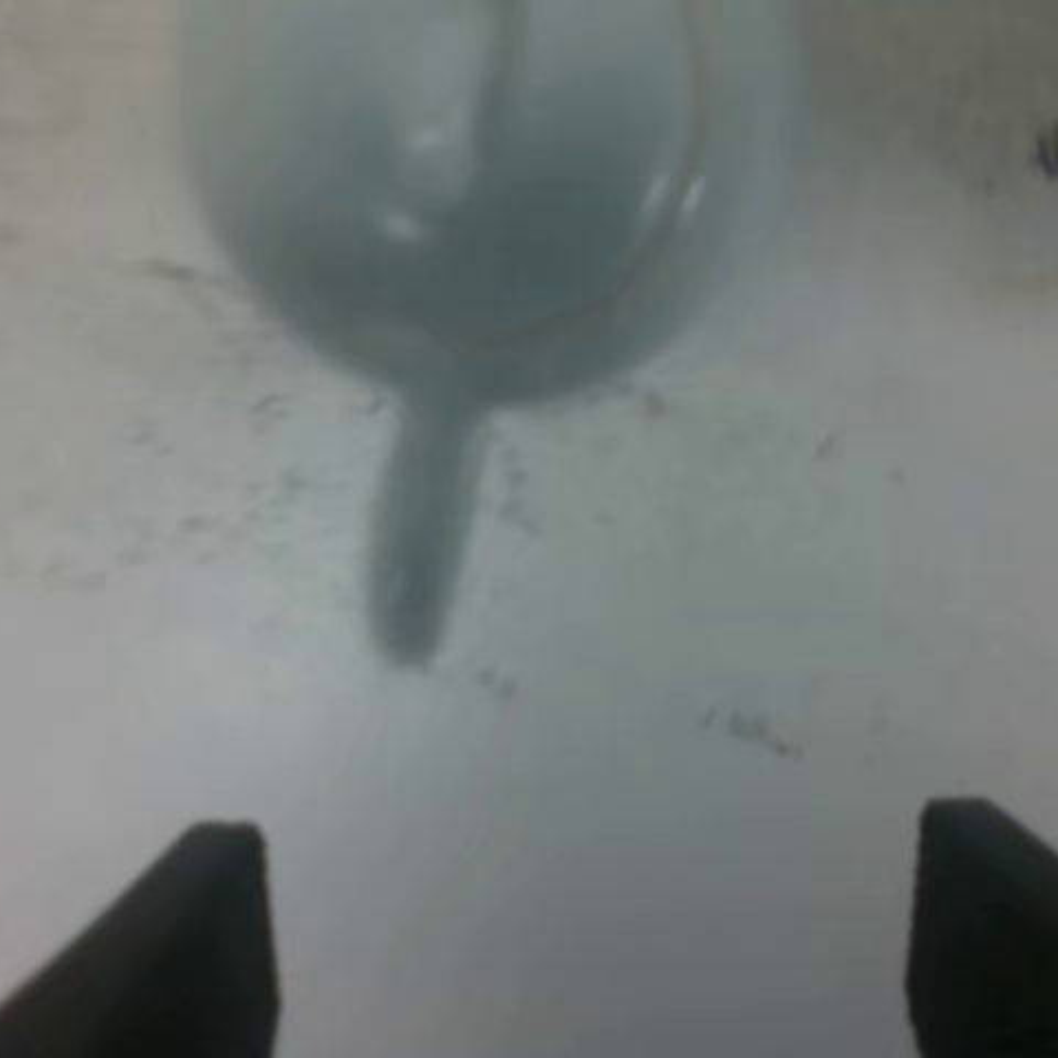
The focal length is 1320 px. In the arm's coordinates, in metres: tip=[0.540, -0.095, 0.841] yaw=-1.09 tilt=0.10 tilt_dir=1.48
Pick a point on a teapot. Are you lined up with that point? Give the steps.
Teapot: at (488, 179)
Going straight down, the gripper lands at: (603, 526)
Gap right in the image ≈ -0.018 m
Gap up in the image ≈ 0.054 m
Image right, in the arm's axes = (cos(yaw), sin(yaw)) = (cos(-1.09), sin(-1.09)) = (0.462, -0.887)
Image up, in the arm's axes = (-sin(yaw), cos(yaw)) = (0.887, 0.462)
Move = gap right · image right + gap up · image up = -0.018 · (0.462, -0.887) + 0.054 · (0.887, 0.462) = (0.040, 0.041) m
New position = tip + move = (0.540, -0.095) + (0.040, 0.041) = (0.580, -0.054) m
Length of the move = √(0.040² + 0.041²) = 0.057 m
Lined up (within 0.02 m)? 0.057 ≥ 0.02, so no
